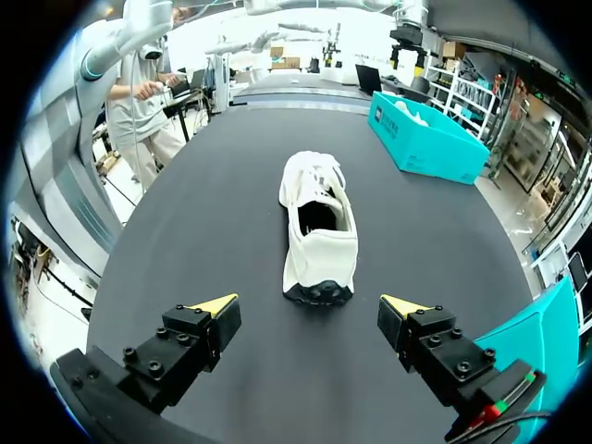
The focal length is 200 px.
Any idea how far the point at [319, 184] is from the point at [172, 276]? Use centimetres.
26.1
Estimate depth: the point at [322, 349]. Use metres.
0.199
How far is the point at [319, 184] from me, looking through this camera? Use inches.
9.6
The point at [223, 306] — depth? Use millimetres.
92
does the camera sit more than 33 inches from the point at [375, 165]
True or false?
false
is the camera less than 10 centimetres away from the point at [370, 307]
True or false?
false
